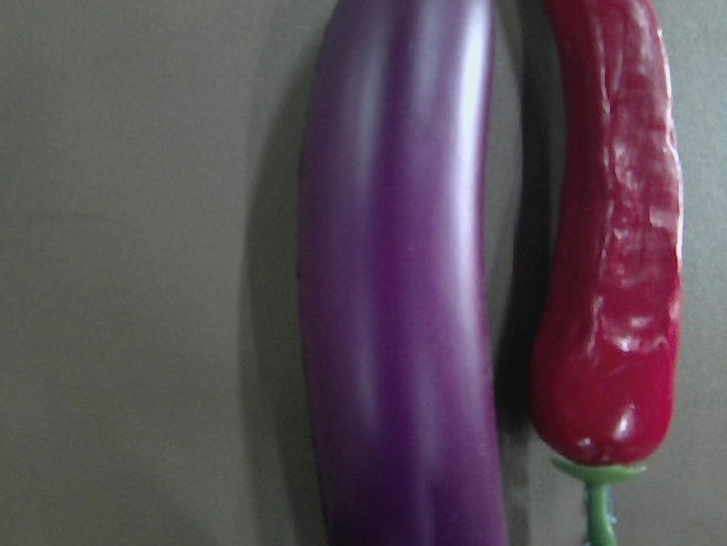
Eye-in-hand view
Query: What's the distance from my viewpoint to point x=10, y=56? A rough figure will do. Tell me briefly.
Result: 14 cm.
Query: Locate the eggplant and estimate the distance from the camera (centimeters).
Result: x=399, y=293, 12 cm
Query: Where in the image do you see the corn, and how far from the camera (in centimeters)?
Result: I can't see the corn here.
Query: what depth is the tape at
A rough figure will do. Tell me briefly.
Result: I can't see the tape here.
